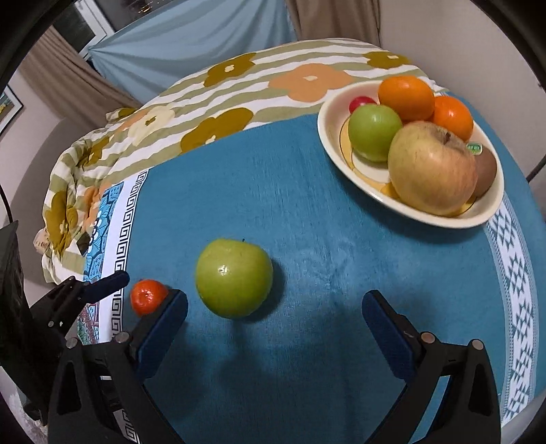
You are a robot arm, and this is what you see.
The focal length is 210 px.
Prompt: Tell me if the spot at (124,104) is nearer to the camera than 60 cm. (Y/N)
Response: N

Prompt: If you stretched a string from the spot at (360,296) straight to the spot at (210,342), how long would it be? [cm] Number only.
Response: 12.5

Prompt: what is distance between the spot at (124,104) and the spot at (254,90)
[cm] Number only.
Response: 119.4

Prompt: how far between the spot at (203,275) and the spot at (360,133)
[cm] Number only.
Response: 16.3

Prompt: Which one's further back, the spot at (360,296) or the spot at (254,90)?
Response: spot at (254,90)

